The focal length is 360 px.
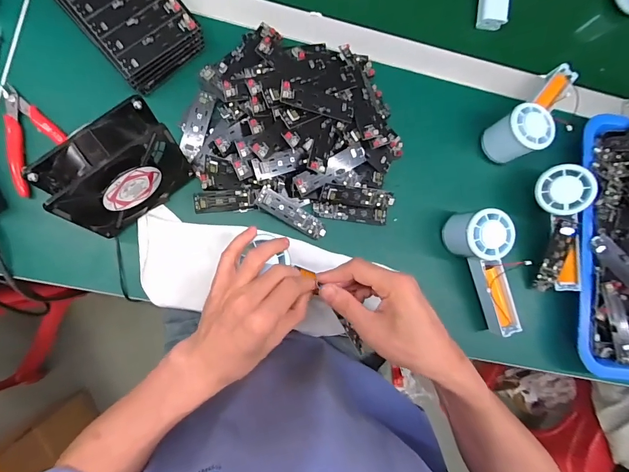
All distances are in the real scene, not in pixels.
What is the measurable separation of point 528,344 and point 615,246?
0.159 meters

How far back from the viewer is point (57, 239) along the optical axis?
384mm

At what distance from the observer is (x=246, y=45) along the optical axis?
42.2 cm

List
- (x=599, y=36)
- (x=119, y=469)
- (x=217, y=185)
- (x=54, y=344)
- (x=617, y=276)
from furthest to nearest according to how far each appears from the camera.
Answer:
(x=54, y=344) → (x=599, y=36) → (x=617, y=276) → (x=217, y=185) → (x=119, y=469)

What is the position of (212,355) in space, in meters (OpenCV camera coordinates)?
(-0.091, 0.106, 0.317)

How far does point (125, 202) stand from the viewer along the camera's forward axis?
13.71 inches

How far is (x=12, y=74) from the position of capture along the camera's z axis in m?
0.393

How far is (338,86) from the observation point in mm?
414

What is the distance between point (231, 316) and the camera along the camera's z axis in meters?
0.313

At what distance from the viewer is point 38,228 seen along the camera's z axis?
0.380 metres

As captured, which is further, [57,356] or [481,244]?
[57,356]

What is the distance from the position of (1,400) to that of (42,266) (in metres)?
1.182

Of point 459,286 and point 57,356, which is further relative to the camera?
point 57,356

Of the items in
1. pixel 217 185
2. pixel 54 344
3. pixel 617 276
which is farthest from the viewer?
pixel 54 344

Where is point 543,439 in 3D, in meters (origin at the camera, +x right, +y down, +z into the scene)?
(0.594, 0.529, 0.988)

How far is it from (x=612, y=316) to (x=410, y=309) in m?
0.312

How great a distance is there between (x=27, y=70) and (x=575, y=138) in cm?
69.2

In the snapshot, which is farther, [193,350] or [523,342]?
[523,342]

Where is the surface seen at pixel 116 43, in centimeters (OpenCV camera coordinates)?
(-21.1, -20.3, 37.1)

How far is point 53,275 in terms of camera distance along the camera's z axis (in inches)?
15.01

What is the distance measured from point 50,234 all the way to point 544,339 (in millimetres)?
610

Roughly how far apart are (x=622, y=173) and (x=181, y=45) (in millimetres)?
546

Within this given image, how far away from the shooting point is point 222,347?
312 millimetres
